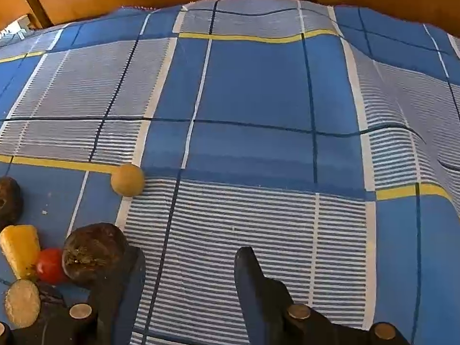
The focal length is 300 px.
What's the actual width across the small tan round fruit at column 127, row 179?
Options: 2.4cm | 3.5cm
2.4cm
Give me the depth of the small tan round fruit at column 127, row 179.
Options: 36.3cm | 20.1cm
20.1cm
